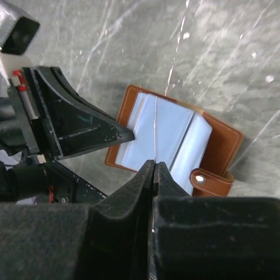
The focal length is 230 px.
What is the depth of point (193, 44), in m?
0.269
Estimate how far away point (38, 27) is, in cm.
23.9
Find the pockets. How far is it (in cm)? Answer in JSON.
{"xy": [178, 137], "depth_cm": 27.1}
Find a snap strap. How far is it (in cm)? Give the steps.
Position in the image: (210, 182)
Opposite edges: (190, 181), (232, 183)
Apparent span = √((232 − 190)² + (183 − 181)²) = 42 px
Actual span ≈ 4.0 cm
Distance from the camera = focal length × actual span / apparent span = 230 × 4.0 / 42 = 21.9 cm
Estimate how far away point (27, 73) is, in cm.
22.0
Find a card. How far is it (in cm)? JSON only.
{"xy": [156, 137], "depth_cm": 26.9}
